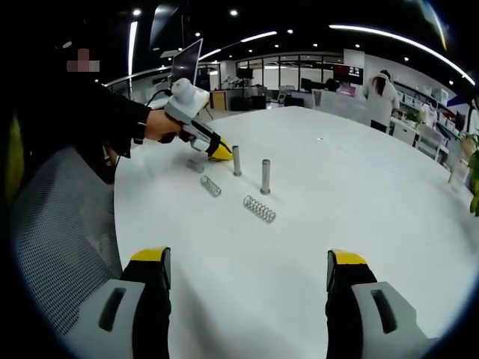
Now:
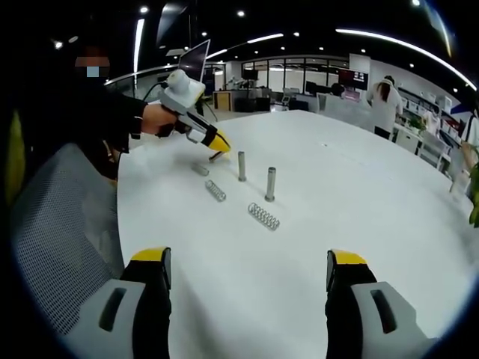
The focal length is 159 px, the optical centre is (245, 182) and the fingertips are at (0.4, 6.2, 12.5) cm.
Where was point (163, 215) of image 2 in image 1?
[160, 213]
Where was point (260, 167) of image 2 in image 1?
[255, 161]
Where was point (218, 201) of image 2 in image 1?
[213, 197]
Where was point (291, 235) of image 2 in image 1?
[288, 229]
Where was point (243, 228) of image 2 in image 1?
[240, 224]
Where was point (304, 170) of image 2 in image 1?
[299, 163]
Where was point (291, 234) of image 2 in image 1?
[288, 228]
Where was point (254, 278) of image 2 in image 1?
[251, 273]
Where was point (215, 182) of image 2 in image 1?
[211, 178]
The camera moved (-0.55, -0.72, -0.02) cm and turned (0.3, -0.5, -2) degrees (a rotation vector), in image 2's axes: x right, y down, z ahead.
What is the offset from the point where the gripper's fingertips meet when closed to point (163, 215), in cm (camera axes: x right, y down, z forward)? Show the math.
Same point in image 1: (160, 213)
Lens distortion: too large to triangulate
Estimated depth ≈ 23.2 cm
Right of the camera ≈ -13.4 cm
Down from the camera ≈ 5.5 cm
Offset = (right, down, depth) − fingertips = (-13.4, 5.5, 23.2) − (0.4, 6.2, 12.5) = (-13.8, -0.7, 10.7) cm
If I closed now, would that point be between the fingertips? no
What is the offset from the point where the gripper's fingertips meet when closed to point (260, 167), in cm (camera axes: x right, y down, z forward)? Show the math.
Same point in image 1: (255, 161)
Lens distortion: small
Without the rotation = (255, 161) rotated by (-0.3, 0.5, 2) degrees = (257, 162)
Disparity in y = 162 − 167 = -5 px, too small to triangulate
Estimated depth ≈ 35.0 cm
Right of the camera = (x − centre x) × depth ÷ focal length = (260 − 245) × 35.0 ÷ 159 = 3.3 cm
Down from the camera = (y − centre y) × depth ÷ focal length = (167 − 182) × 35.0 ÷ 159 = -3.3 cm
Offset = (right, down, depth) − fingertips = (3.3, -3.3, 35.0) − (0.4, 6.2, 12.5) = (2.9, -9.5, 22.5) cm
If I closed now, would that point be between the fingertips? no
